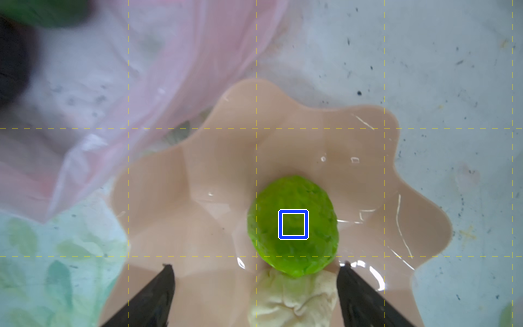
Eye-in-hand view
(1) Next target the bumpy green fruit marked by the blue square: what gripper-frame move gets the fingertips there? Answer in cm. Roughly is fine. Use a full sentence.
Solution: The arm brings its fingertips to the bumpy green fruit marked by the blue square by translating the gripper 3 cm to the right, 0 cm up and 3 cm forward.
